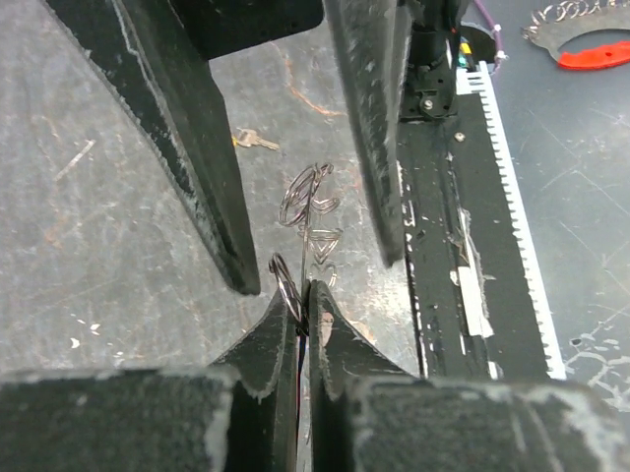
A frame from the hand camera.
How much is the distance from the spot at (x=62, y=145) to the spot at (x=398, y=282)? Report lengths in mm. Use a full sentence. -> The segment joining the spot at (x=62, y=145) and the spot at (x=398, y=282) has a length of 450 mm.
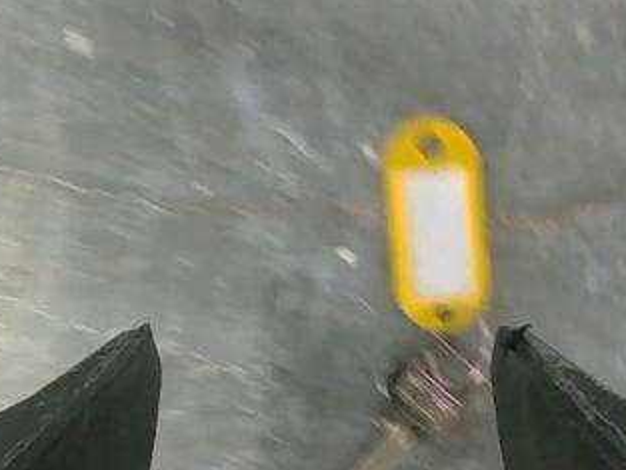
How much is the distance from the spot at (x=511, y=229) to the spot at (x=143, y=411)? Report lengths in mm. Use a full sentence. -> The segment joining the spot at (x=511, y=229) and the spot at (x=143, y=411) has a length of 103 mm.
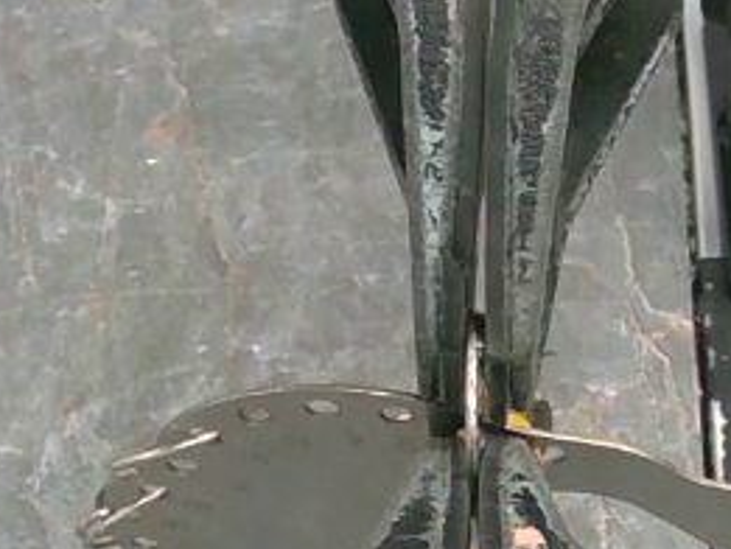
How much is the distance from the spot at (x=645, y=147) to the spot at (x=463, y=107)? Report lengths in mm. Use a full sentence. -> The segment joining the spot at (x=645, y=147) and the spot at (x=463, y=107) has a length of 486 mm.
